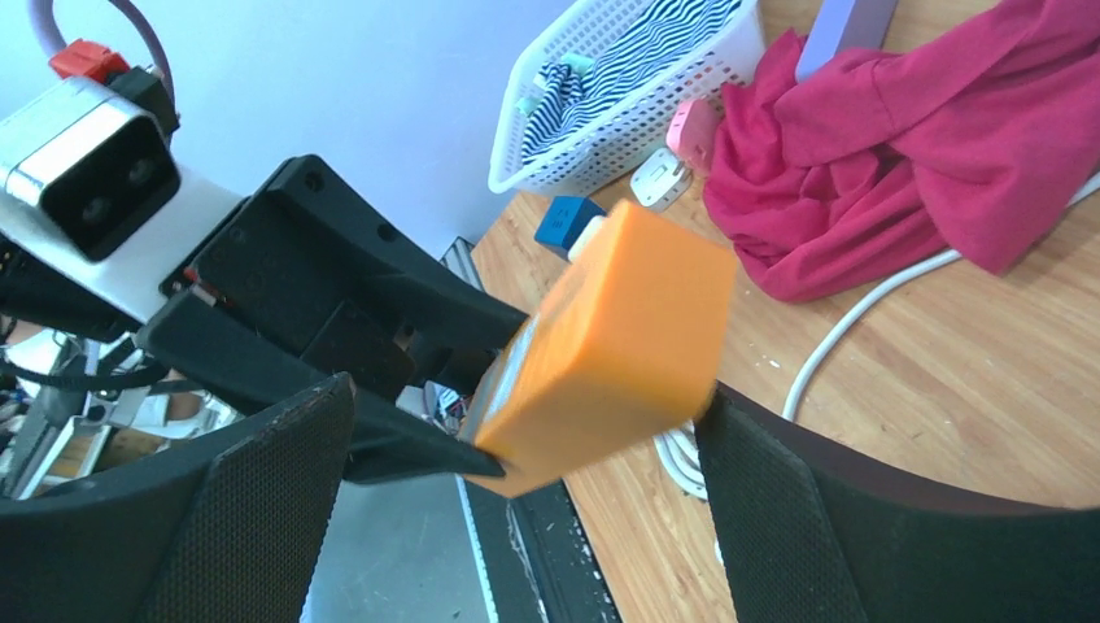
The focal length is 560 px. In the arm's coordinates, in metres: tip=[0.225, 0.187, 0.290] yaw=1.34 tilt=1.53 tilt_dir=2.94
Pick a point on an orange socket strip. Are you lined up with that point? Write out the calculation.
Orange socket strip: pixel (597, 379)
Spot straight below the gripper: (522, 381)
Offset right in the image ≈ 0.033 m
Offset up in the image ≈ -0.016 m
Image right, in the arm's axes = (cos(yaw), sin(yaw)) = (cos(1.34), sin(1.34)) = (0.229, 0.973)
Image up, in the arm's axes = (-sin(yaw), cos(yaw)) = (-0.973, 0.229)
Move = offset right × image right + offset up × image up = 0.033 × (0.229, 0.973) + (-0.016) × (-0.973, 0.229) = (0.023, 0.028) m
Target = tip + move = (0.225, 0.187) + (0.023, 0.028) = (0.248, 0.215) m
Distance to move = √(0.023² + 0.028²) = 0.036 m
Lined up (within 0.02 m)? 0.036 ≥ 0.02, so no
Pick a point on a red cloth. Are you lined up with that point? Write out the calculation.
Red cloth: pixel (899, 158)
Spot straight below the gripper: (522, 381)
Offset right in the image ≈ 0.104 m
Offset up in the image ≈ 0.227 m
Image right, in the arm's axes = (cos(yaw), sin(yaw)) = (cos(1.34), sin(1.34)) = (0.229, 0.973)
Image up, in the arm's axes = (-sin(yaw), cos(yaw)) = (-0.973, 0.229)
Move = offset right × image right + offset up × image up = 0.104 × (0.229, 0.973) + 0.227 × (-0.973, 0.229) = (-0.197, 0.153) m
Target = tip + move = (0.225, 0.187) + (-0.197, 0.153) = (0.028, 0.340) m
Distance to move = √((-0.197)² + 0.153²) = 0.249 m
Lined up (within 0.02 m)? 0.249 ≥ 0.02, so no
